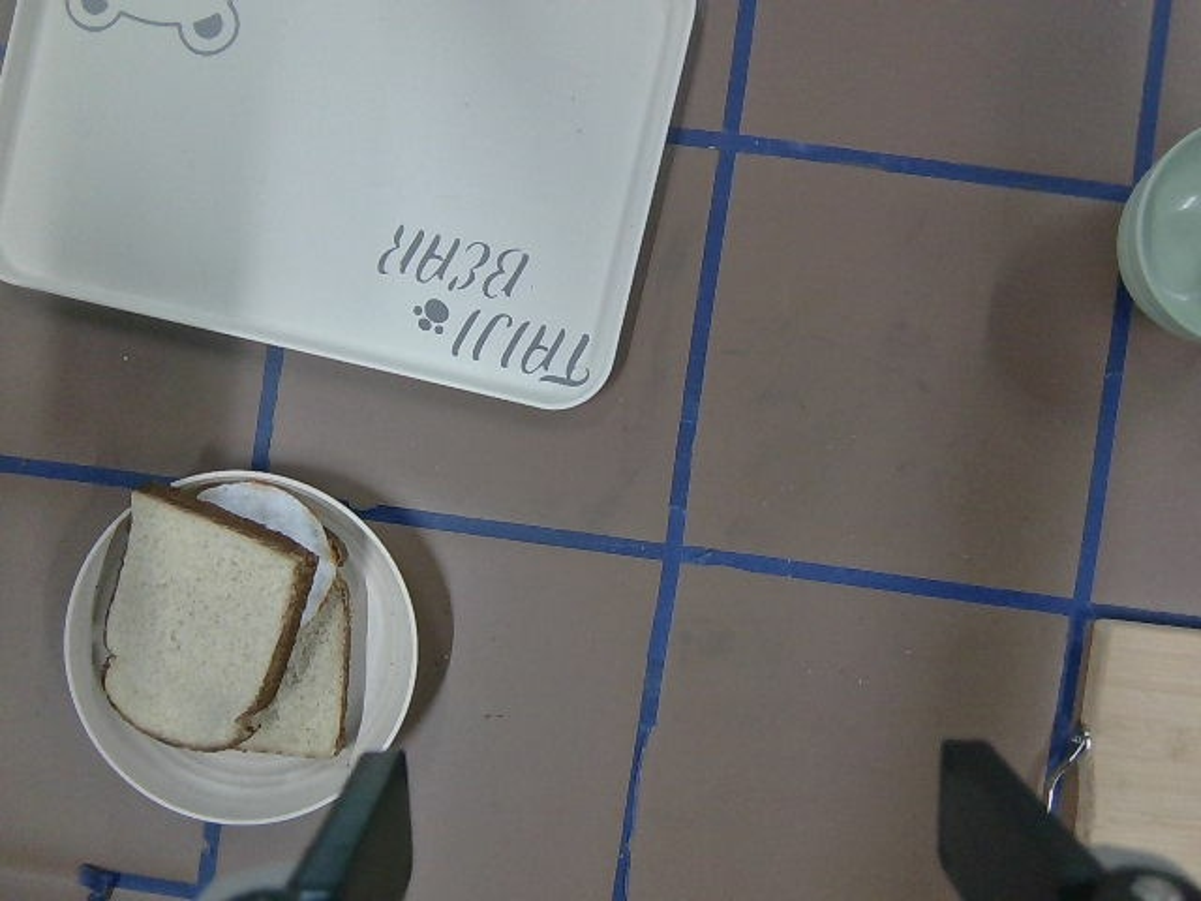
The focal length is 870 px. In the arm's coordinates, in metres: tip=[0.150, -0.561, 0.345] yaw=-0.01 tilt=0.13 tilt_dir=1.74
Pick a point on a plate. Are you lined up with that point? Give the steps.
Plate: at (228, 787)
Spot straight below the gripper: (642, 573)
Gap right in the picture ≈ -0.244 m
Gap up in the picture ≈ -0.122 m
Picture right, in the arm's axes = (cos(yaw), sin(yaw)) = (cos(-0.01), sin(-0.01)) = (1.000, -0.010)
Picture up, in the arm's axes = (-sin(yaw), cos(yaw)) = (0.010, 1.000)
Move = gap right * picture right + gap up * picture up = -0.244 * (1.000, -0.010) + (-0.122) * (0.010, 1.000) = (-0.245, -0.120) m
Target = tip + move = (0.150, -0.561) + (-0.245, -0.120) = (-0.095, -0.681) m
Length of the move = sqrt((-0.245)^2 + (-0.120)^2) = 0.273 m
Lined up (within 0.02 m)? 0.273 >= 0.02, so no
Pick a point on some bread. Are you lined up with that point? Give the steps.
Bread: at (201, 624)
Spot straight below the gripper: (642, 573)
Gap right in the picture ≈ -0.240 m
Gap up in the picture ≈ -0.021 m
Picture right, in the arm's axes = (cos(yaw), sin(yaw)) = (cos(-0.01), sin(-0.01)) = (1.000, -0.010)
Picture up, in the arm's axes = (-sin(yaw), cos(yaw)) = (0.010, 1.000)
Move = gap right * picture right + gap up * picture up = -0.240 * (1.000, -0.010) + (-0.021) * (0.010, 1.000) = (-0.240, -0.019) m
Target = tip + move = (0.150, -0.561) + (-0.240, -0.019) = (-0.090, -0.580) m
Length of the move = sqrt((-0.240)^2 + (-0.019)^2) = 0.241 m
Lined up (within 0.02 m)? 0.241 >= 0.02, so no
